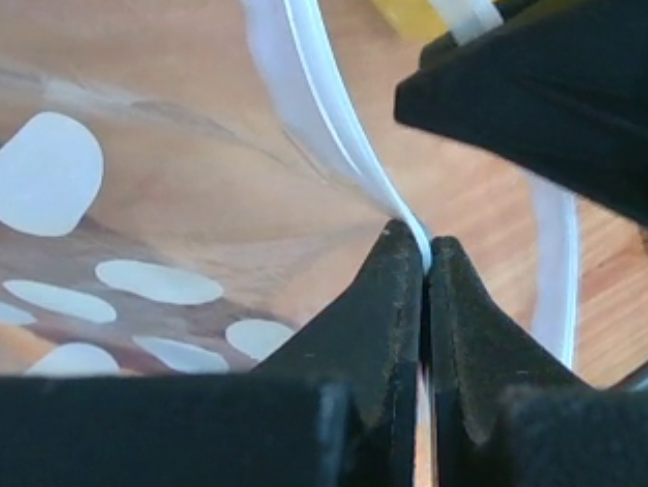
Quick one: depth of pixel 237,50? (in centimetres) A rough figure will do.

The depth is 39 cm.

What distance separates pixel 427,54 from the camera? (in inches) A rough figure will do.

Roughly 8 in from the viewpoint.

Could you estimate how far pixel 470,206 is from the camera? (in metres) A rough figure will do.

Its depth is about 0.46 m.

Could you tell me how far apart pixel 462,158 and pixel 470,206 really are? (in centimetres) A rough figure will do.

About 3 cm apart.

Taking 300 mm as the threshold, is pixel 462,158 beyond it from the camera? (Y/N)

Y

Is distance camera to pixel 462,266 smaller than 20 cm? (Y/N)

Y

